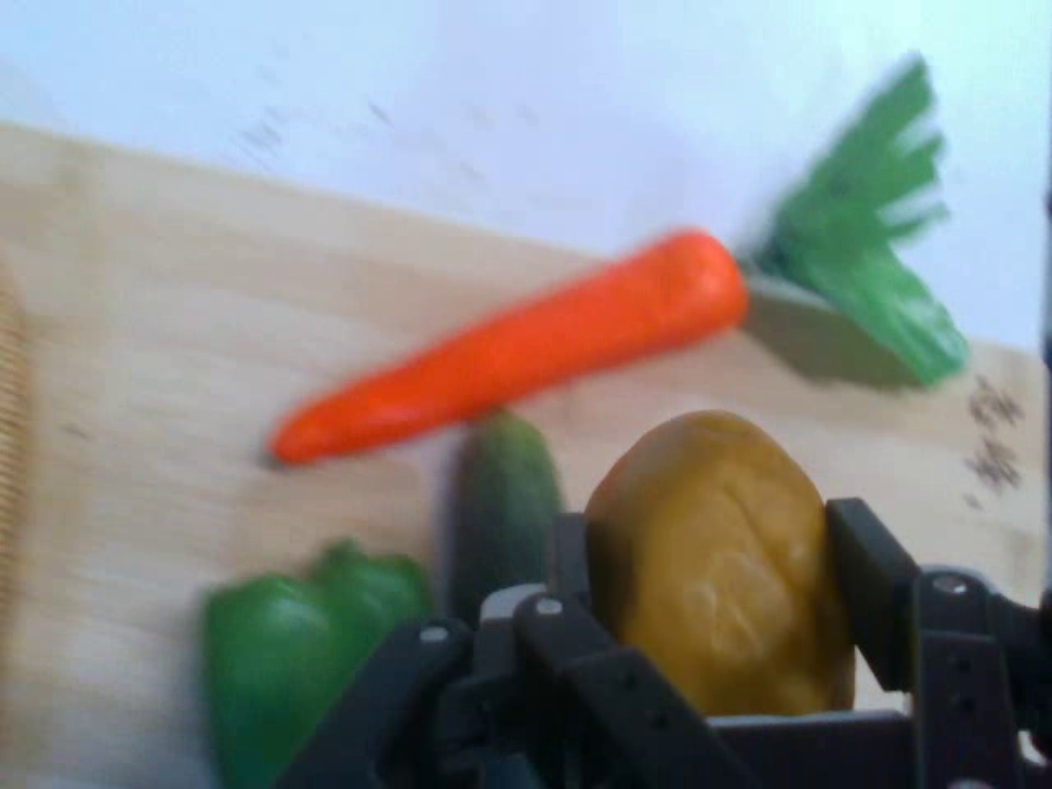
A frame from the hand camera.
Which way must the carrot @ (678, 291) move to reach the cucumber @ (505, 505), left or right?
Left.

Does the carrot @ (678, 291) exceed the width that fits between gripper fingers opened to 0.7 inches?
Yes.

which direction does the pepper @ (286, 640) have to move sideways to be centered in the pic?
Right.

